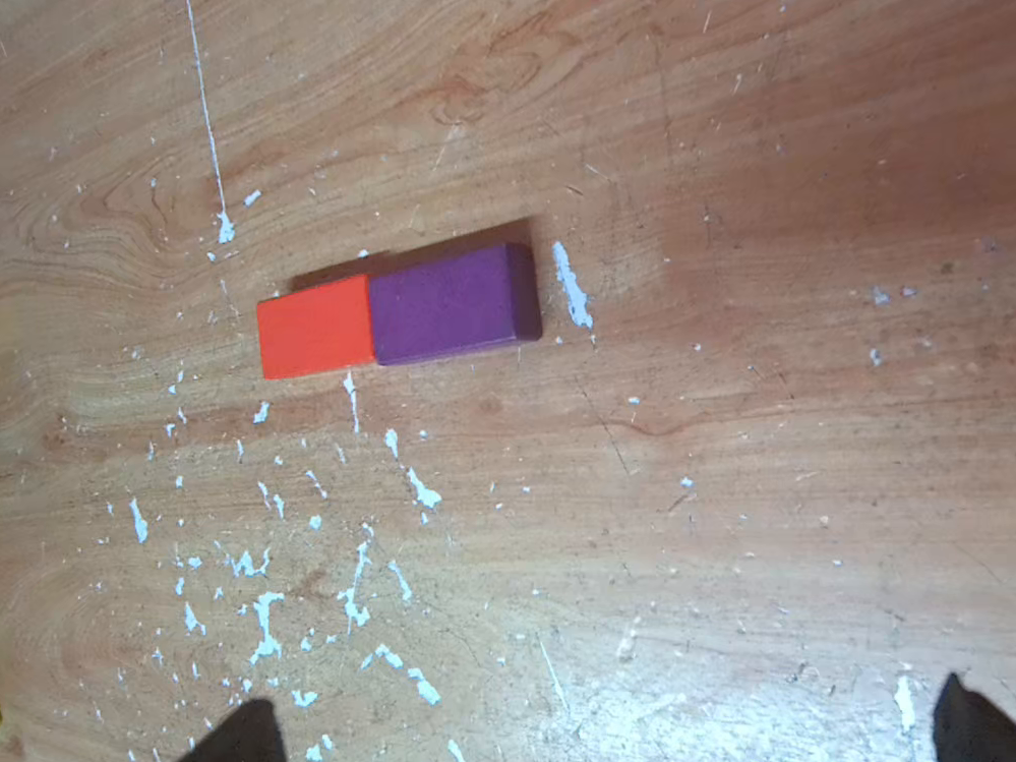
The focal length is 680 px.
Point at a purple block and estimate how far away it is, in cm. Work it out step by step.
Location: (459, 304)
Opposite edges: (445, 260), (462, 352)
Span in the image = sqrt((462 - 445)^2 + (352 - 260)^2) = 94 px
Real span: about 2.8 cm
Depth = focal length * real span / span in the image = 680 * 2.8 / 94 = 20.3 cm
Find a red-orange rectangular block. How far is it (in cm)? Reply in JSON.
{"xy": [316, 326], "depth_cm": 24.9}
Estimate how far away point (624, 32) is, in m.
0.209
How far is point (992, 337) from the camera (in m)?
0.163
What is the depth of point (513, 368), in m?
0.227
